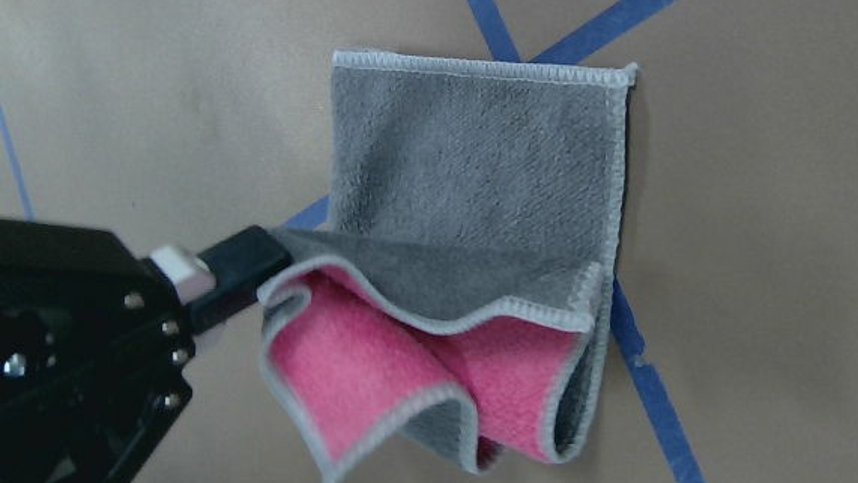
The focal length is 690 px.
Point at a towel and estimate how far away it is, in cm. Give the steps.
Pixel: (442, 315)
Edge pixels: (294, 262), (610, 296)
Apparent size = √((610 - 294)² + (296 - 262)²) = 318 px
Physical size ≈ 10.3 cm
Depth = focal length · physical size / apparent size = 690 · 10.3 / 318 = 22.3 cm
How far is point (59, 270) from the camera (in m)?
0.178
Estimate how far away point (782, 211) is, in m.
0.201
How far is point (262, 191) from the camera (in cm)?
33.7
